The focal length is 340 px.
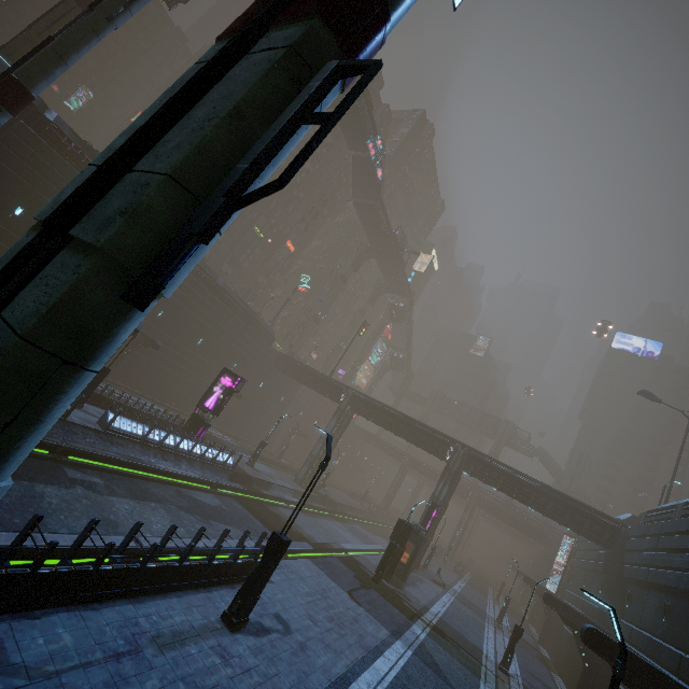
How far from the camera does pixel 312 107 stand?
12.2 ft

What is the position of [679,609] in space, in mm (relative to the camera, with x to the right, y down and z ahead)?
(15134, 11976, 15547)

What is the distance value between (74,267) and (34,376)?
3.18 ft

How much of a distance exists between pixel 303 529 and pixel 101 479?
1644 centimetres

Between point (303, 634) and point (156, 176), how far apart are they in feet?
43.7

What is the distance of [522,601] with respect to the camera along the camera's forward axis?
58625 millimetres

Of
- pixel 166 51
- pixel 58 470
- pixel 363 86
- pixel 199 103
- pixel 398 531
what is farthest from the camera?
pixel 166 51

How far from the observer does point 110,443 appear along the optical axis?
17672mm

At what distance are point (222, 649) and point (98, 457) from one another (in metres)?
11.2

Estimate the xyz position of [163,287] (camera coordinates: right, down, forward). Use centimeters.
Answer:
(-158, -49, 300)

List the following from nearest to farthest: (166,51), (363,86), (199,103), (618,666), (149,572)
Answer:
(363,86)
(199,103)
(618,666)
(149,572)
(166,51)

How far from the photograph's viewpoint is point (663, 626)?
53.3 feet

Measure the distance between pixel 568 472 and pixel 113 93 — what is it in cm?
11742

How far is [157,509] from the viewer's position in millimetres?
15680

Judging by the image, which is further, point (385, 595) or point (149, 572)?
point (385, 595)

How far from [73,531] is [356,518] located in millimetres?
40638

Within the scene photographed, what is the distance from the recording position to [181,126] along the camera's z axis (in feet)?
12.0

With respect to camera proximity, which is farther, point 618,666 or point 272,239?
point 272,239

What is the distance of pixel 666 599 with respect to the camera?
16.9 meters

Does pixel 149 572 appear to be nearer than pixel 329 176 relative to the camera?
Yes

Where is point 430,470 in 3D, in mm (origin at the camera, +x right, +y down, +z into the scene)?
(16428, 24280, 66125)

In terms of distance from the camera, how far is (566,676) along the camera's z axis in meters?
25.9

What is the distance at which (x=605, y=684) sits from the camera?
1892 cm
